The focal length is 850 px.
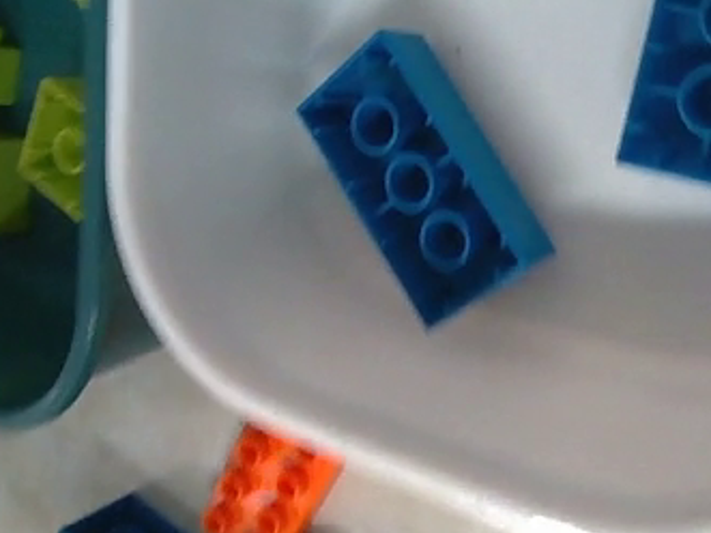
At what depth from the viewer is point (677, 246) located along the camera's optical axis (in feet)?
0.608

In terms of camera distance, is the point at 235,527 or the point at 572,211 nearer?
the point at 572,211

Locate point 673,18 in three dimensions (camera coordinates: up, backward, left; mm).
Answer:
(49, -161, -62)

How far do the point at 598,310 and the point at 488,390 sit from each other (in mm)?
36

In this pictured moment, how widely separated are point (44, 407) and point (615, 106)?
6.19 inches

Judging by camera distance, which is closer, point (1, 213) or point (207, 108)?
point (207, 108)

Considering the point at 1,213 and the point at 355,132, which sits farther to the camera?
the point at 1,213

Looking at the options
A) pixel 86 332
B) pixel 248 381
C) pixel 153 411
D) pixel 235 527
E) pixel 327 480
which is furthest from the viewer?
pixel 153 411

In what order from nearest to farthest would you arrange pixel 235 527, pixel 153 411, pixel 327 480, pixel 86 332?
pixel 86 332 < pixel 327 480 < pixel 235 527 < pixel 153 411

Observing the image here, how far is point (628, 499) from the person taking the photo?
146 mm

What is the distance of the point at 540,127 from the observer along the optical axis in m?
0.200

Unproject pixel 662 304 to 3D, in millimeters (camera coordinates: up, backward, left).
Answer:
(-9, -191, -72)

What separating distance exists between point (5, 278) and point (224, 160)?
0.466 feet

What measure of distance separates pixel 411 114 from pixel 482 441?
7.9cm

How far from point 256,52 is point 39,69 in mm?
117

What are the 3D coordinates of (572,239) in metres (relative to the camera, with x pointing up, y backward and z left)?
(0.006, -0.200, -0.052)

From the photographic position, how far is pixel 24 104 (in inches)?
11.88

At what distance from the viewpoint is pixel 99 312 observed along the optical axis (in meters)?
0.204

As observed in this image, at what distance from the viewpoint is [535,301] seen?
0.686ft

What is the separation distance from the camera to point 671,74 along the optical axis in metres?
0.163

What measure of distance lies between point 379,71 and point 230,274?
59mm

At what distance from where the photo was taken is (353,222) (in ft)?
0.762

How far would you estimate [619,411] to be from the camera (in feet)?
0.607
